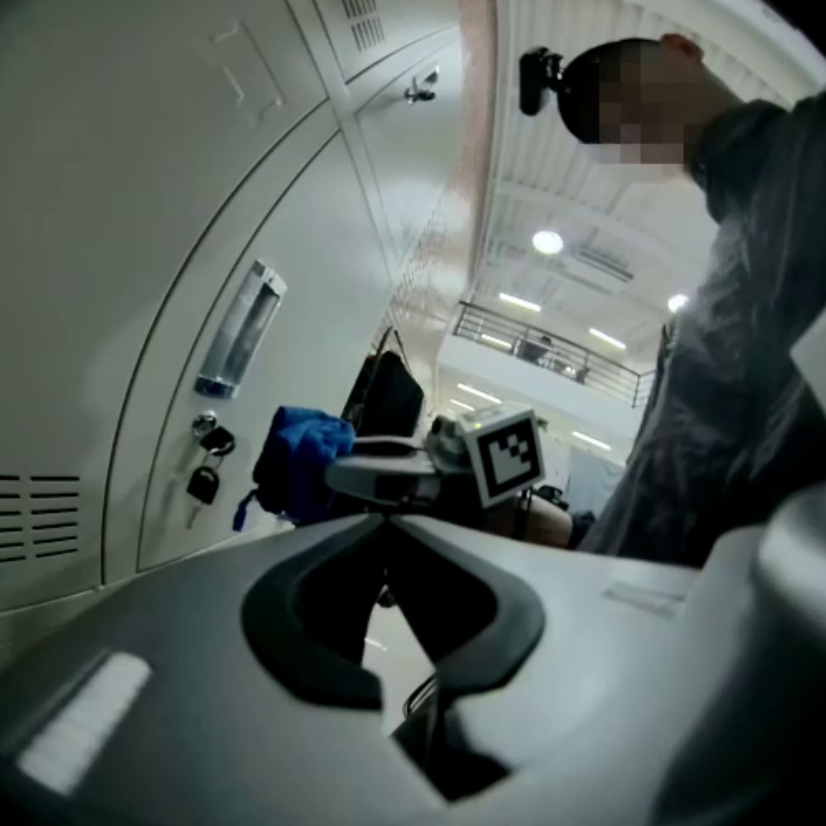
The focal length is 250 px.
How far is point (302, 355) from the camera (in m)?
0.263
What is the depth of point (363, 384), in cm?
103.8
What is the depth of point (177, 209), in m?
0.093
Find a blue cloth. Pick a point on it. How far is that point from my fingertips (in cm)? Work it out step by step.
Where the fingertips would meet: pixel (395, 514), depth ≈ 11.0 cm
Blue cloth: pixel (305, 441), depth ≈ 18.2 cm
Ahead = object depth − fingertip depth = 18.2 − 11.0 = 7.2 cm
Right of the fingertips ≈ -6.3 cm
Down from the fingertips ≈ -2.2 cm
Distance = √(ahead² + right² + down²) = √(7.2² + (-6.3)² + (-2.2)²) = 9.8 cm
